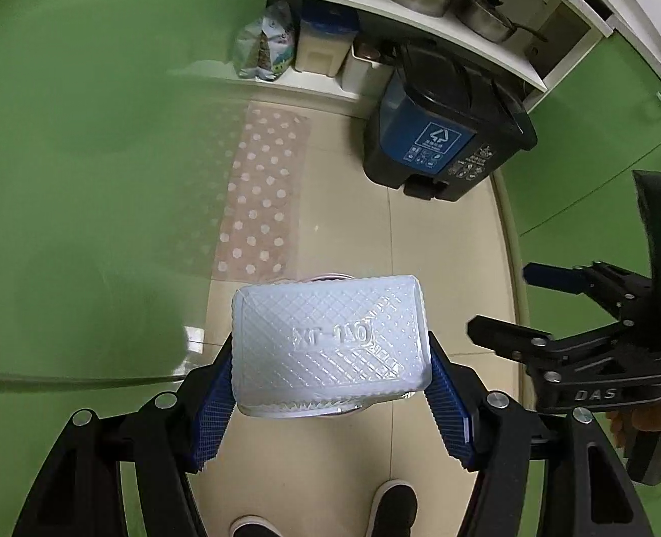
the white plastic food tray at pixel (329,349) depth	9.4 cm.
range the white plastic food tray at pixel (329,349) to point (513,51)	118.4 cm.
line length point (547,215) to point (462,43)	57.3 cm.
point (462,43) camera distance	64.1 cm.
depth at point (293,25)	71.1 cm.
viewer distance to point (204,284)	59.5 cm.
